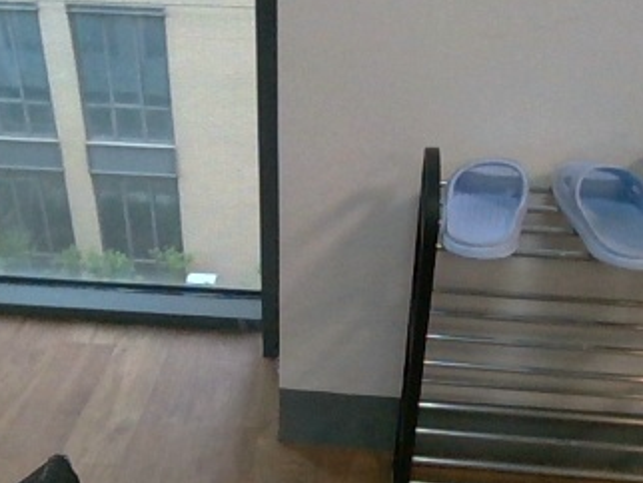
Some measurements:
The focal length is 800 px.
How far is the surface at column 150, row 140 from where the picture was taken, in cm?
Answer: Roughly 162.2cm.
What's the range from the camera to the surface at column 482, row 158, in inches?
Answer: Roughly 39.6in.
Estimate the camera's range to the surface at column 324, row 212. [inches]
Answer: Roughly 42.2in.
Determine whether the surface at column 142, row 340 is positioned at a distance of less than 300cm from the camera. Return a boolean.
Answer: True
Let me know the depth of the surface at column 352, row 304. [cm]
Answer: Roughly 112.8cm.
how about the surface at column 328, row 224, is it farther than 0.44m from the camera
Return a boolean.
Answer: True
